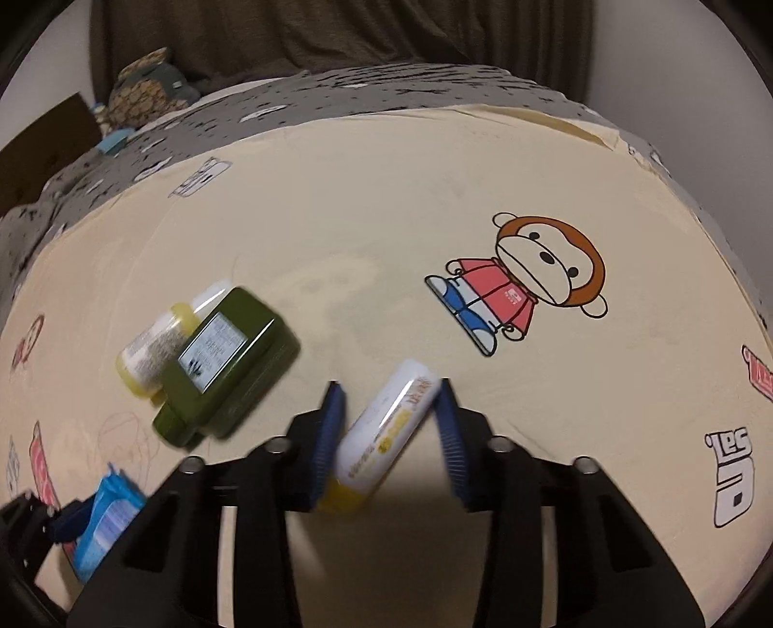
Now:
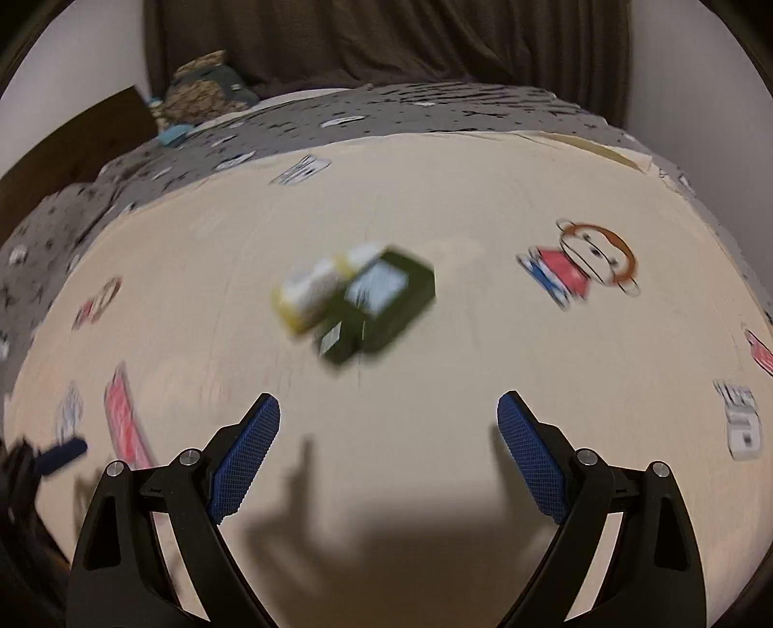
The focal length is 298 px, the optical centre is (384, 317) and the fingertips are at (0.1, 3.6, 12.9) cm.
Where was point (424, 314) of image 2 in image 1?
[284, 376]
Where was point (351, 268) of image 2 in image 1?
[193, 323]
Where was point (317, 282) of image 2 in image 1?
[155, 346]
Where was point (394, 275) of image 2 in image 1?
[230, 335]
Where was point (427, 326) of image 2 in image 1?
[283, 397]
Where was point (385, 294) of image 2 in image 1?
[217, 363]
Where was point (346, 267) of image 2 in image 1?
[190, 322]
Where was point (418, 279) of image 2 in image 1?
[260, 338]
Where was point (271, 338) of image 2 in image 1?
[134, 408]
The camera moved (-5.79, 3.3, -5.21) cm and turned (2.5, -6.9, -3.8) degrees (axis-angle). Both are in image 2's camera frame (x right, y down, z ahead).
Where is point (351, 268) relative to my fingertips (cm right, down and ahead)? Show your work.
Match in image 1: (193, 323)
Lens distortion: too large to triangulate
Depth by eye ~ 18.8 cm
Right of the camera = (x - centre x) * depth / focal length = (351 - 384) * 18.8 / 298 = -2.1 cm
Down from the camera = (y - centre y) * depth / focal length = (268 - 317) * 18.8 / 298 = -3.1 cm
Offset = (right, down, depth) - fingertips = (-2.1, -3.1, 18.8) - (0.1, 3.6, 12.9) = (-2.2, -6.7, 5.9) cm
If I closed now, would that point be between the fingertips? no
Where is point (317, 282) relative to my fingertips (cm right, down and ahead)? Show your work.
Match in image 1: (155, 346)
Lens distortion: too large to triangulate
Depth by eye ~ 17.8 cm
Right of the camera = (x - centre x) * depth / focal length = (317 - 384) * 17.8 / 298 = -4.0 cm
Down from the camera = (y - centre y) * depth / focal length = (282 - 317) * 17.8 / 298 = -2.1 cm
Offset = (right, down, depth) - fingertips = (-4.0, -2.1, 17.8) - (0.1, 3.6, 12.9) = (-4.1, -5.7, 4.9) cm
If I closed now, would that point be between the fingertips? no
